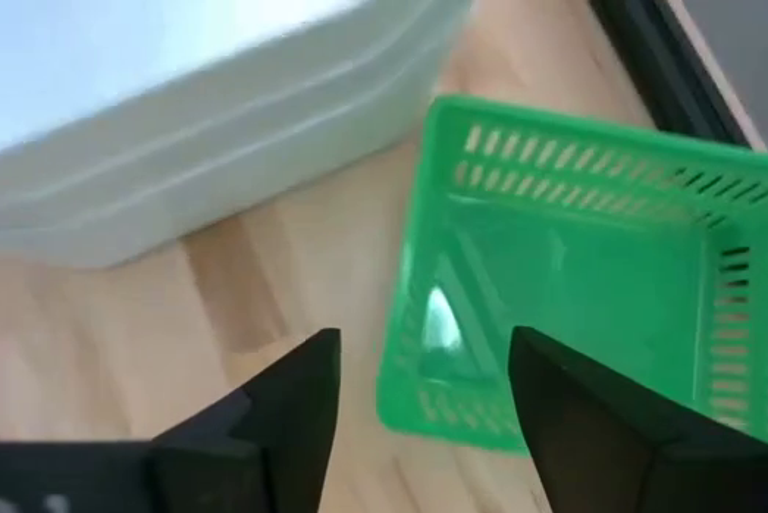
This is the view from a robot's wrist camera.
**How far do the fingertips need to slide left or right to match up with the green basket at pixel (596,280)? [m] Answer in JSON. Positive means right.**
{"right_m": 0.088}

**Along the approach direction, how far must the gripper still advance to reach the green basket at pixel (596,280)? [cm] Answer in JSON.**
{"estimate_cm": 10.5}

